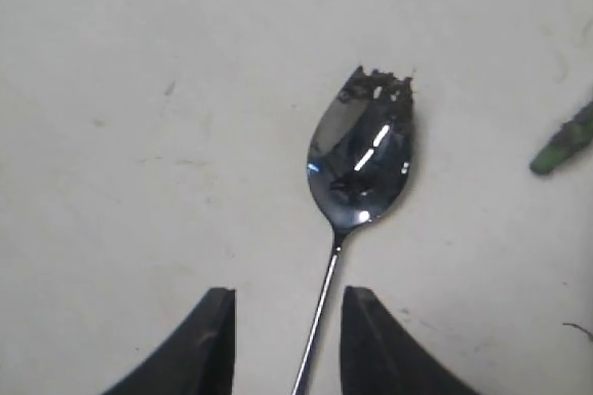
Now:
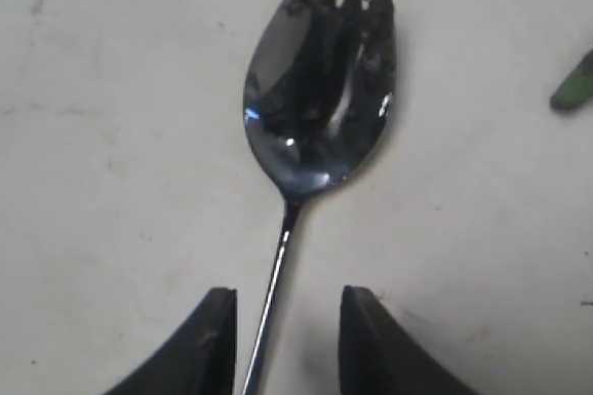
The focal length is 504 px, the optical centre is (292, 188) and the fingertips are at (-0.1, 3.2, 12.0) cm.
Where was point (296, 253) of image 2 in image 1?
[341, 274]
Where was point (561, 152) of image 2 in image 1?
[540, 205]
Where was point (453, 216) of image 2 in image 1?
[460, 250]
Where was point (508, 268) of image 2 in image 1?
[503, 292]
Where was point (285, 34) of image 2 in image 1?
[338, 115]
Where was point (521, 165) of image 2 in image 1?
[510, 214]
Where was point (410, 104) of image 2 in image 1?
[428, 166]
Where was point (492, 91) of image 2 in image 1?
[487, 159]
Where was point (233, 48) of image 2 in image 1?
[301, 123]
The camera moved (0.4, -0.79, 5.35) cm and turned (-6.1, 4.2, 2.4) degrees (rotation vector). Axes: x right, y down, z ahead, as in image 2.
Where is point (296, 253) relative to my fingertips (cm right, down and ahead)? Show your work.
In image 1: (341, 274)
Lens distortion: small
With the camera's turn undone = (341, 274) rotated by (6.1, -4.2, -2.4) degrees = (306, 218)
Parallax in y = 218 - 253 = -35 px
Pixels from centre = 218 - 188 = 30 px
Depth = (focal length × move down - pixels from centre × move ahead) / parallax = (504 × (-0.79) - 30 × 5.35) / (-35) = (-398.16 - 160.5) / (-35) = -558.66 / (-35) = 16.0 cm
Right of the camera = (x - centre x) × depth / focal length = (296 - 292) × 16.0 / 504 = 0.1 cm
Down from the camera = (y - centre y) × depth / focal length = (253 - 188) × 16.0 / 504 = 2.1 cm
From the fingertips = (right, down, depth) - fingertips = (0.1, 2.1, 16.0) - (-0.1, 3.2, 12.0) = (0.2, -1.1, 4.0) cm
Between the fingers? no
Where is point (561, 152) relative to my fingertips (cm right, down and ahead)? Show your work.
In image 1: (540, 205)
Lens distortion: small
With the camera's turn undone = (540, 205) rotated by (6.1, -4.2, -2.4) degrees = (496, 142)
Parallax in x = 496 - 561 = -65 px
Pixels from centre = 496 - 292 = 204 px
Depth = (focal length × move right - pixels from centre × move ahead) / parallax = (504 × 0.4 - 204 × 5.35) / (-65) = (201.6 - 1091.4) / (-65) = -889.8 / (-65) = 13.7 cm
Right of the camera = (x - centre x) × depth / focal length = (561 - 292) × 13.7 / 504 = 7.3 cm
Down from the camera = (y - centre y) × depth / focal length = (152 - 188) × 13.7 / 504 = -1.0 cm
From the fingertips = (right, down, depth) - fingertips = (7.3, -1.0, 13.7) - (-0.1, 3.2, 12.0) = (7.4, -4.2, 1.7) cm
Between the fingers? no
